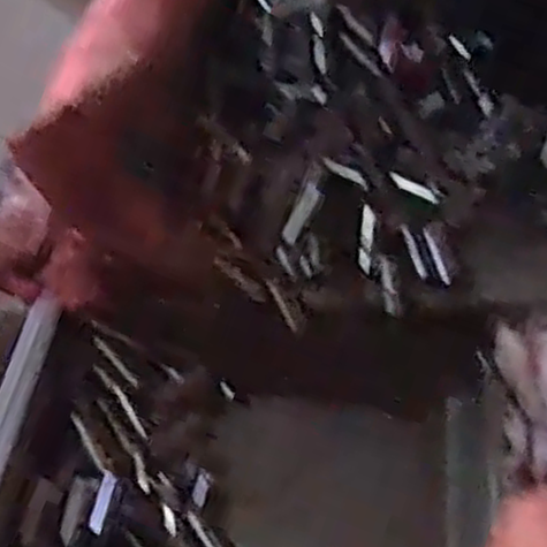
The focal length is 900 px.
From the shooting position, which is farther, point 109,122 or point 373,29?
point 373,29

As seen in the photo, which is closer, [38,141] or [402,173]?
[38,141]

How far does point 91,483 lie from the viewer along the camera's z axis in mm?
487

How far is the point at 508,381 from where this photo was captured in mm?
512

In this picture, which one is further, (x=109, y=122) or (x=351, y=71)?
(x=351, y=71)

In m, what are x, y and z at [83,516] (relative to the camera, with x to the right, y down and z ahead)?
(-0.100, 0.129, 0.473)

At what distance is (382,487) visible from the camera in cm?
50.3

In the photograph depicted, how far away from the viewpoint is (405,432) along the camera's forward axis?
0.514 m

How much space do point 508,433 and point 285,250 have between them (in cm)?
16.4

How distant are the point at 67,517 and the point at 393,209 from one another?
25.6 cm

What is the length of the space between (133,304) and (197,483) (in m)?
0.110

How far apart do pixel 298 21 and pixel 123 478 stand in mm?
305

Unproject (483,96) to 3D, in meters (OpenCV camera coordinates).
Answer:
(0.137, -0.116, 0.588)

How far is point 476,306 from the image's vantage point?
52.0cm

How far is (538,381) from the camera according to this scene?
506 millimetres

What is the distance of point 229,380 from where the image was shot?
0.532 metres

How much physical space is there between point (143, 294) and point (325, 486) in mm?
153

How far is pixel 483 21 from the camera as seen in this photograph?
0.584 metres

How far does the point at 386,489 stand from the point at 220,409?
10.7cm

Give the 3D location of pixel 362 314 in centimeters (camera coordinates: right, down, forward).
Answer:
(5.2, 2.5, 52.4)

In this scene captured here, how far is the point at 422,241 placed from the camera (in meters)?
0.535
